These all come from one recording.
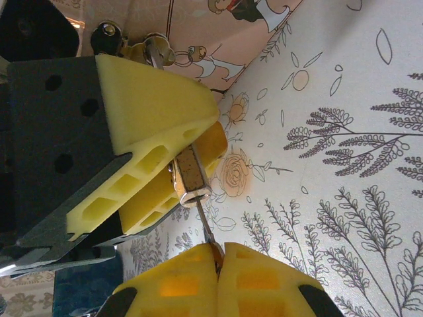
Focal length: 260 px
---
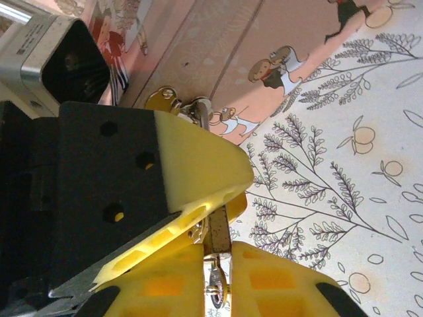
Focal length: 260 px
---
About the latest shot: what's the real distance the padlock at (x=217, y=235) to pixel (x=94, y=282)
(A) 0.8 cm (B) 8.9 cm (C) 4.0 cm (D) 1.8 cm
C

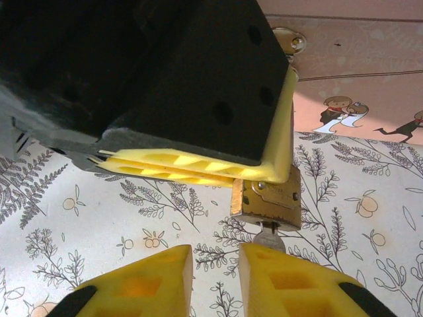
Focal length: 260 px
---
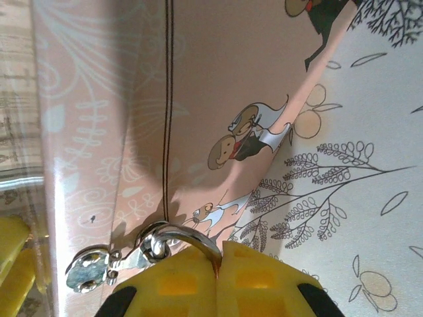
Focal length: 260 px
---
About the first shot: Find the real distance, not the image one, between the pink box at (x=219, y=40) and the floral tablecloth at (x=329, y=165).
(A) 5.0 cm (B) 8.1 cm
B

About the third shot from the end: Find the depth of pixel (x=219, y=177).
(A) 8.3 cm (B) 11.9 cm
A

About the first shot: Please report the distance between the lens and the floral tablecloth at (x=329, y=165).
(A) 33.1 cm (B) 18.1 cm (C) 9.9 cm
C

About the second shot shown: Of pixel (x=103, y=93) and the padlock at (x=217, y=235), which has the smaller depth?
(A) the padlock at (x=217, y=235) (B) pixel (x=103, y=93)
A

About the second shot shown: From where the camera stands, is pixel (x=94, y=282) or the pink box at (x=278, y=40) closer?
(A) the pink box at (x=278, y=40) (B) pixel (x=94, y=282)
B

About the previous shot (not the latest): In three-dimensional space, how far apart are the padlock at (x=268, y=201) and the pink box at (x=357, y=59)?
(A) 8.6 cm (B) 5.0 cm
A

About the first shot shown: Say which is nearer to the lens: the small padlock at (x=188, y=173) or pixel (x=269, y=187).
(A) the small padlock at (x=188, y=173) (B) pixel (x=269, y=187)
A

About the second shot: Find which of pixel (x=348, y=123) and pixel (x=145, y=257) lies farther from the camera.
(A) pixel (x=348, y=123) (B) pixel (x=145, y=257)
A

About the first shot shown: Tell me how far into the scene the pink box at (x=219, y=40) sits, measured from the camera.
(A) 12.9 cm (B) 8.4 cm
A

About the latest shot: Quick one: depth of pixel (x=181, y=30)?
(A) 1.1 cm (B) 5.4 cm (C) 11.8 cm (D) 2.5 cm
B

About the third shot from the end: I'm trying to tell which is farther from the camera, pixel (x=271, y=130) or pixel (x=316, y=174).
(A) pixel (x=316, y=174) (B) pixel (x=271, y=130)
B

